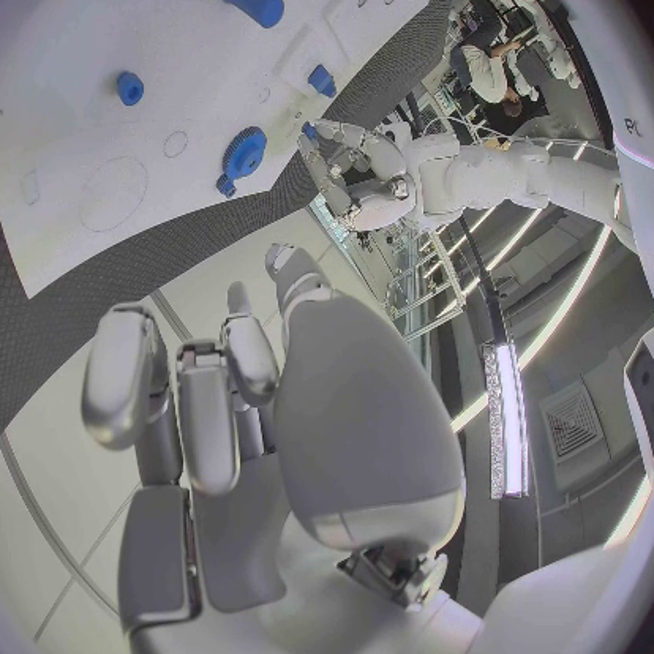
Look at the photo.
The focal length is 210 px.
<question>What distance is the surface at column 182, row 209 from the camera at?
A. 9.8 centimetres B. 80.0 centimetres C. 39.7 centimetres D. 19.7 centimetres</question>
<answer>D. 19.7 centimetres</answer>
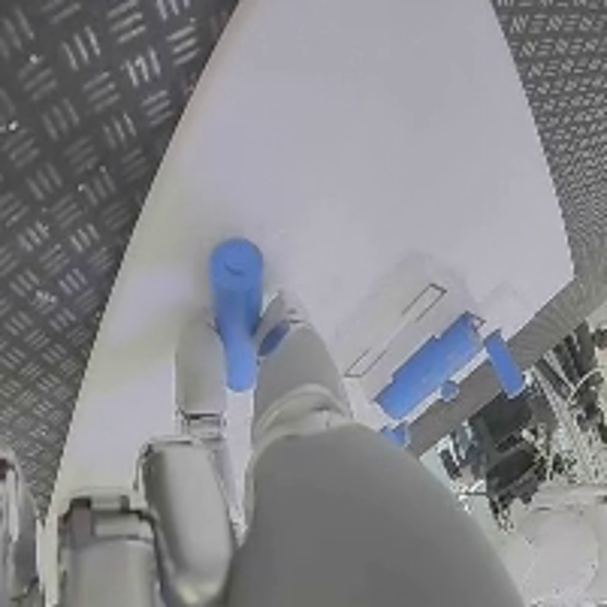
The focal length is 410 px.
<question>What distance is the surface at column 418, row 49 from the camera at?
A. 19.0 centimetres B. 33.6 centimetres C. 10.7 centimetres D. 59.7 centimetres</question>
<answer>C. 10.7 centimetres</answer>
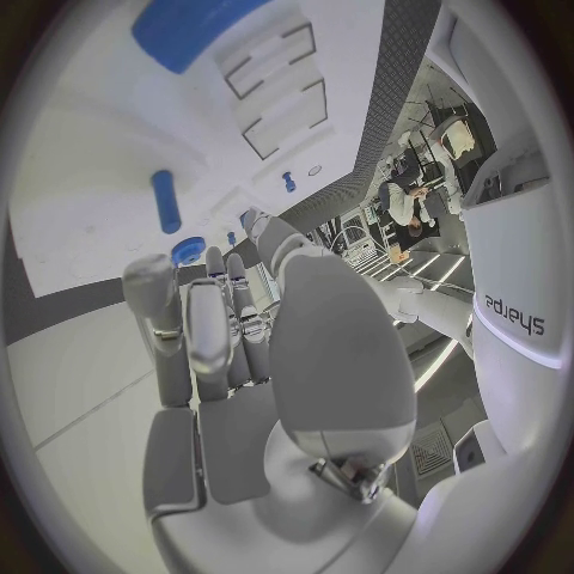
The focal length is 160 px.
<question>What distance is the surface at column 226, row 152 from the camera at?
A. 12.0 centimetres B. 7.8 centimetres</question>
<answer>A. 12.0 centimetres</answer>
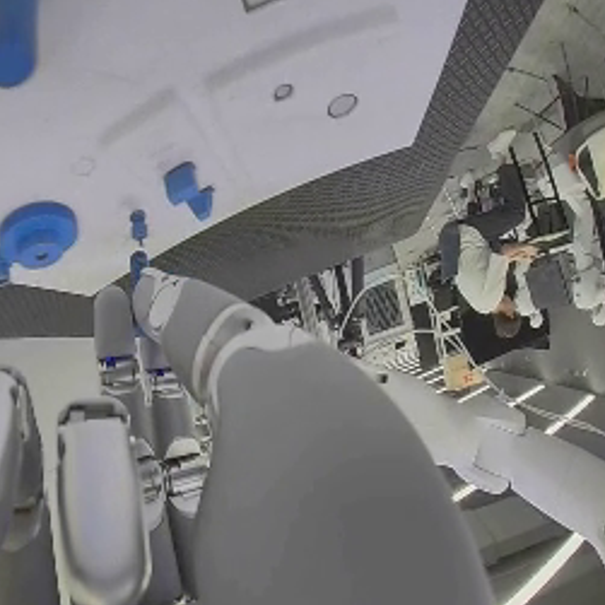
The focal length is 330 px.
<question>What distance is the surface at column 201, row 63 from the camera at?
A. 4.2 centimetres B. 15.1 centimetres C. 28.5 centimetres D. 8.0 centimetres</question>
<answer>B. 15.1 centimetres</answer>
